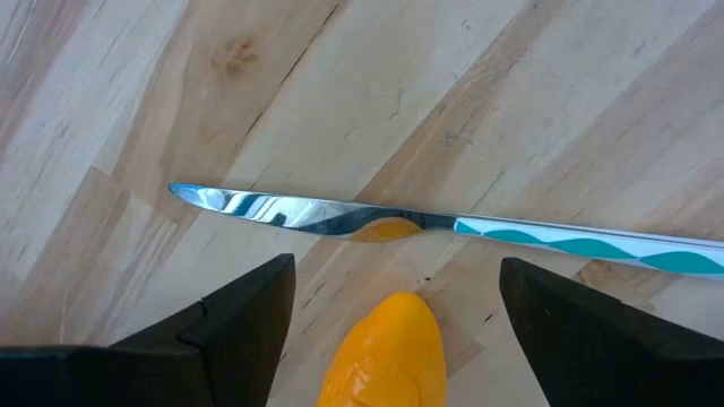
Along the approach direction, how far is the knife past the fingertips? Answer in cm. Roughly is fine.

4 cm

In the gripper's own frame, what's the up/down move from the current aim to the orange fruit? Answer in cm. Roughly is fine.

down: 3 cm

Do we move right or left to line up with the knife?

right

